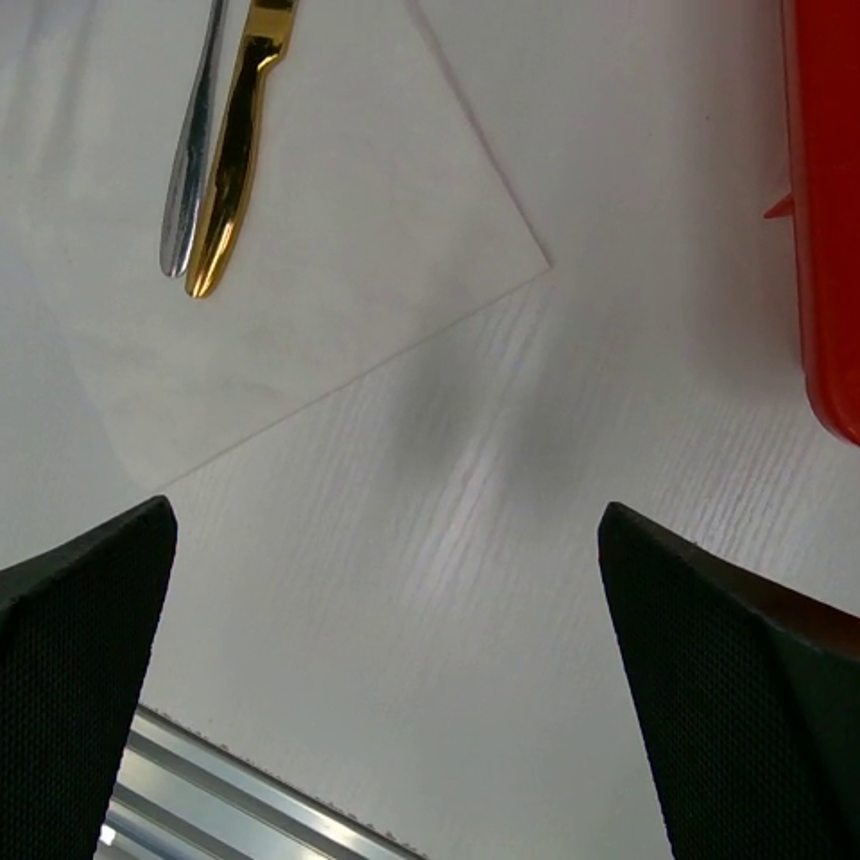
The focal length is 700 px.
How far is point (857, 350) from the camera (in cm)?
17.2
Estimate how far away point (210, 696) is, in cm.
32.0
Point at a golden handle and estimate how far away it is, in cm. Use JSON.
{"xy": [233, 171], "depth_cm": 28.7}
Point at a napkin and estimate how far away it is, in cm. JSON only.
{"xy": [384, 232], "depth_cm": 27.7}
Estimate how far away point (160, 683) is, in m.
0.325
